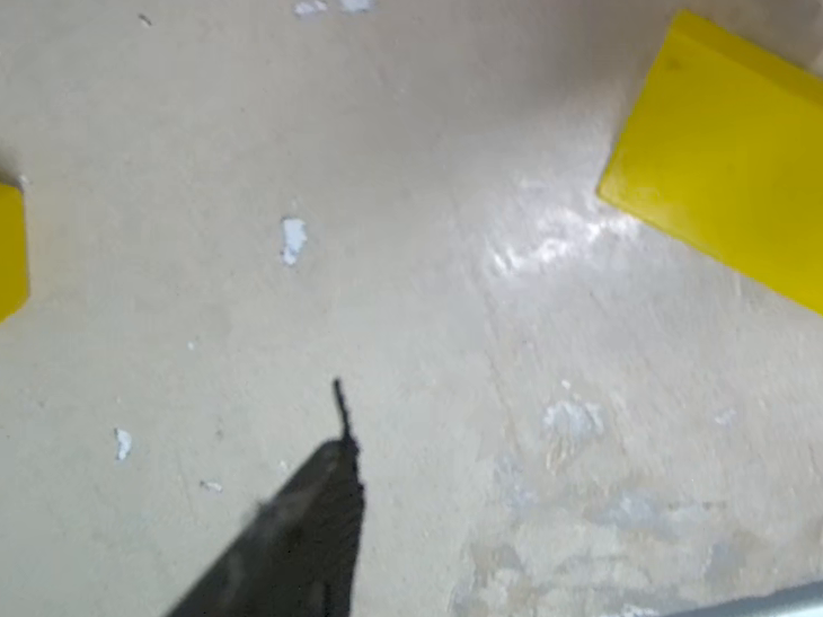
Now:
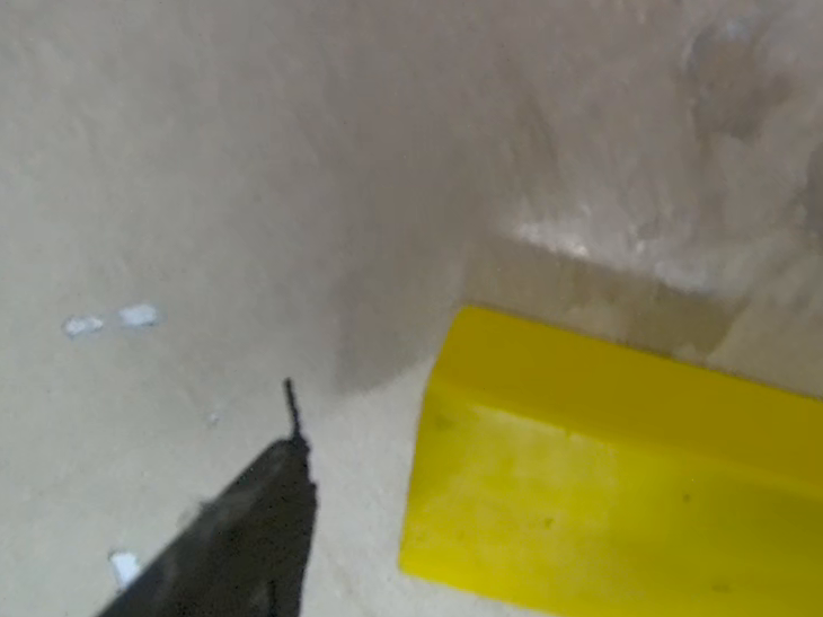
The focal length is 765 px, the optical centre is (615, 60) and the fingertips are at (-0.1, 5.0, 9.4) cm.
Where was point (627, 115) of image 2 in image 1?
out of view
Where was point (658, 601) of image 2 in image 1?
[796, 252]
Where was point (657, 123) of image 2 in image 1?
out of view
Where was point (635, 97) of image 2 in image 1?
out of view
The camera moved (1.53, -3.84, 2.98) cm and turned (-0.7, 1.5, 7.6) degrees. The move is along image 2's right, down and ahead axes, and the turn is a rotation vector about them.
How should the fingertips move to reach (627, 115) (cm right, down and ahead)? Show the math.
Same point in image 1: out of view, so can't triangulate
Estimated depth ≈ 8.8 cm
Right of the camera = (x - centre x) · depth / focal length = (627 - 615) · 8.8 / 765 = 0.1 cm
Down from the camera = (y - centre y) · depth / focal length = (115 - 60) · 8.8 / 765 = 0.6 cm
Offset = (right, down, depth) - fingertips = (0.1, 0.6, 8.8) - (-0.1, 5.0, 9.4) = (0.2, -4.4, -0.6) cm
Between the fingers? no
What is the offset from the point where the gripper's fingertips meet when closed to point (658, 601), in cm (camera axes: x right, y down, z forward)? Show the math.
Same point in image 1: (796, 252)
Lens distortion: small
With the camera's turn undone = (796, 252) rotated by (0.7, -1.5, -7.6) degrees = (797, 217)
Shift in y = 217 - 601 = -384 px
Pixels from centre = 217 - 60 = 157 px
Depth = (focal length · move down - pixels from centre · move ahead) / shift = (765 · (-3.84) - 157 · 2.98) / (-384) = (-2937.6 - 467.86) / (-384) = -3405.46 / (-384) = 8.9 cm
Right of the camera ≈ 0.5 cm
Down from the camera ≈ 5.9 cm
Offset = (right, down, depth) - fingertips = (0.5, 5.9, 8.9) - (-0.1, 5.0, 9.4) = (0.6, 0.9, -0.5) cm
Between the fingers? yes
